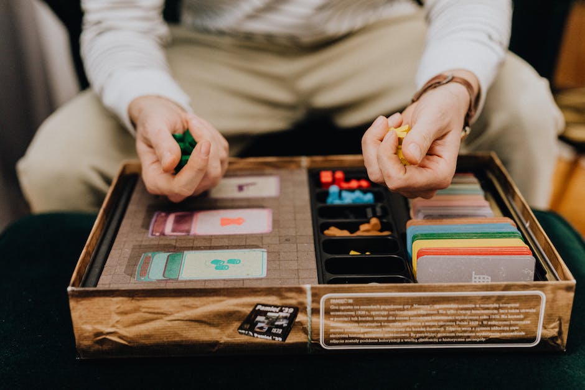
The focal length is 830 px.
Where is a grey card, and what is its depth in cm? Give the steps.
Position in the image: (475, 269)
Edge pixels: (416, 270), (533, 269)
Size in the image = √((533 − 416)² + (270 − 269)²) = 117 px
True size ≈ 8.8 cm
Depth = focal length × true size / size in the image = 830 × 8.8 / 117 = 62.4 cm
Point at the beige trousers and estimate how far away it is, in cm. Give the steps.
Position in the image: (285, 100)
Edge pixels: (39, 130), (547, 89)
Size in the image = √((547 − 39)² + (130 − 89)²) = 510 px
True size ≈ 56.9 cm
Depth = focal length × true size / size in the image = 830 × 56.9 / 510 = 92.6 cm
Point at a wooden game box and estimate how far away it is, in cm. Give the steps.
Position in the image: (299, 273)
Edge pixels: (74, 269), (571, 280)
Size in the image = √((571 − 74)² + (280 − 269)²) = 497 px
True size ≈ 37.0 cm
Depth = focal length × true size / size in the image = 830 × 37.0 / 497 = 61.8 cm
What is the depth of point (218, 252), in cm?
65.9
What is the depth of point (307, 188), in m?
0.751
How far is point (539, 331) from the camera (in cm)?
61.7
